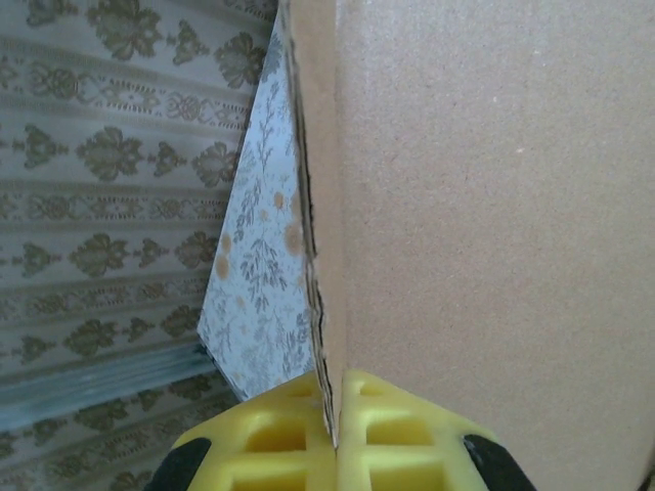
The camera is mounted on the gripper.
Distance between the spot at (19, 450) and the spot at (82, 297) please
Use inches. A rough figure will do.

8 inches

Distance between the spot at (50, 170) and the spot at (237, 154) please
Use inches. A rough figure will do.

9 inches

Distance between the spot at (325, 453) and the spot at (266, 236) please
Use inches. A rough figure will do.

19 inches

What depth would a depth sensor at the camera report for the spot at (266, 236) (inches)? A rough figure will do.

21 inches

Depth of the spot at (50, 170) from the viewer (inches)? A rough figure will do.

17 inches

